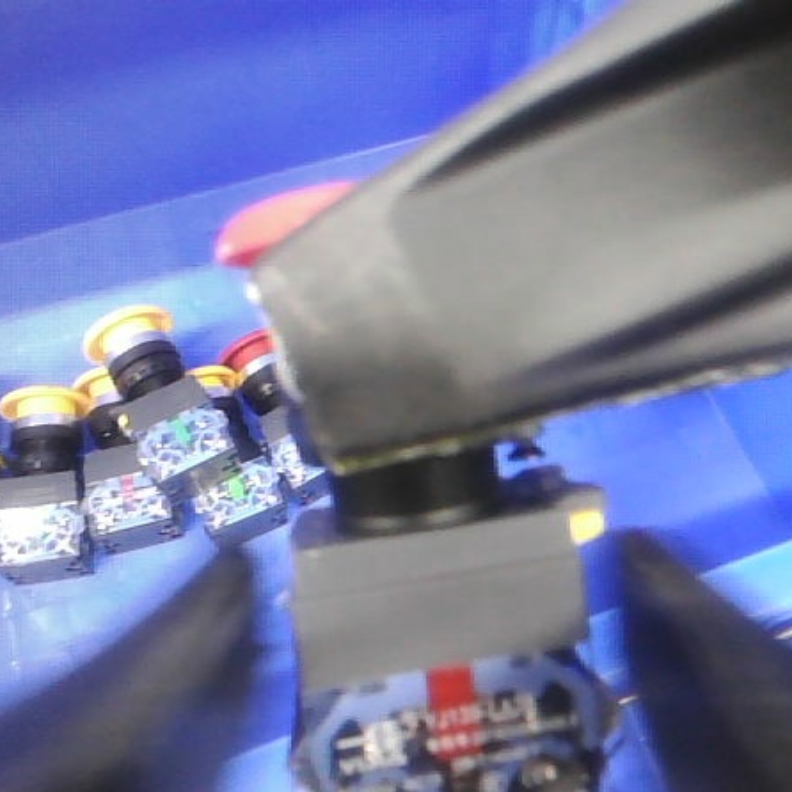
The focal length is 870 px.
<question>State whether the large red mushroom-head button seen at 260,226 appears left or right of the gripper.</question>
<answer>Left</answer>
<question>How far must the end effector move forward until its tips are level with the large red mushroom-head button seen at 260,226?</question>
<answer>About 0.6 centimeters</answer>
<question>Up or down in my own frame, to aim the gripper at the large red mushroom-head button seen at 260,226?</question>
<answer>Up</answer>
